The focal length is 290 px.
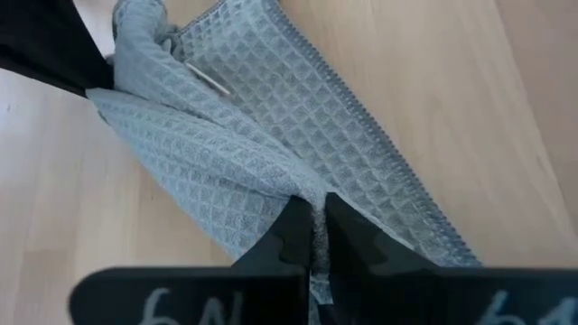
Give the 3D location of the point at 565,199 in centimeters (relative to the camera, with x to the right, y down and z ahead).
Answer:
(9.0, 1.2, 9.4)

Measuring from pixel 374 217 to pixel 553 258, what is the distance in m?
0.06

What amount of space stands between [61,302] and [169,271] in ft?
0.56

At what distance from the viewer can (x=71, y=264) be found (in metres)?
0.16

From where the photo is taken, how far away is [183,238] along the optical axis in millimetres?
130

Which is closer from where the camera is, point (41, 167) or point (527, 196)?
point (527, 196)

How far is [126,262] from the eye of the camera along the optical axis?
145 millimetres

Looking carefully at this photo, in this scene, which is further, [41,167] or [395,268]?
[41,167]

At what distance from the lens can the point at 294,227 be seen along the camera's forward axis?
0.08 m

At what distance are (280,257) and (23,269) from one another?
0.613 feet

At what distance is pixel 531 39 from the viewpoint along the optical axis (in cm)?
10.6

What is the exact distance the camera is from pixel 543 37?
0.346ft

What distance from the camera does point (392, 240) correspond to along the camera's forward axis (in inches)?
2.70

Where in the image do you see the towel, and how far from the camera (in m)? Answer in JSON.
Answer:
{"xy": [303, 193], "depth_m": 0.095}

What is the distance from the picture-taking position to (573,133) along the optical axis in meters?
0.10

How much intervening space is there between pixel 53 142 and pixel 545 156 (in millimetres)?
242

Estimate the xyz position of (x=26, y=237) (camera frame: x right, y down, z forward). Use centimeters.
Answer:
(-15.4, 4.4, 17.0)

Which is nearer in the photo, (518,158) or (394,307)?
(394,307)
